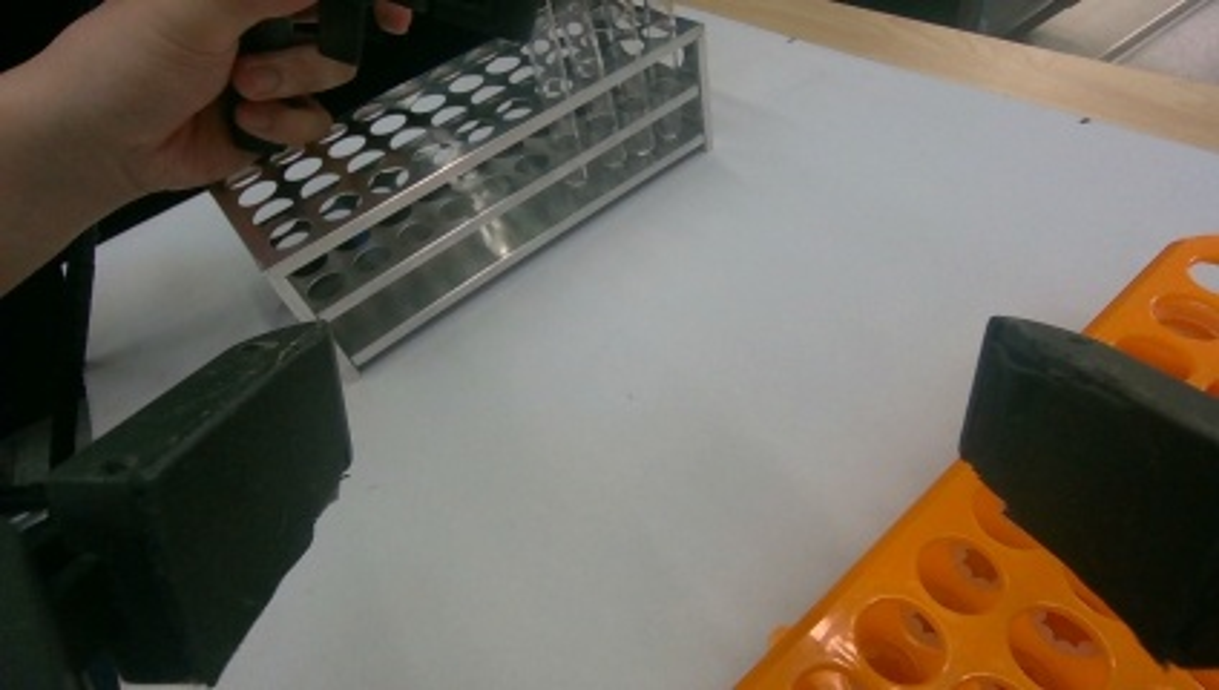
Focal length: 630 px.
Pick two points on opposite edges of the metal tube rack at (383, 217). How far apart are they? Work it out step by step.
True size ≈ 11.4 cm
Opposite edges: (431, 70), (541, 245)
Size in the image = √((541 − 431)² + (245 − 70)²) = 207 px
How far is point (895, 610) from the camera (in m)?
0.15
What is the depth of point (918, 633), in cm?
14.3
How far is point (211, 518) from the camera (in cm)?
6.1
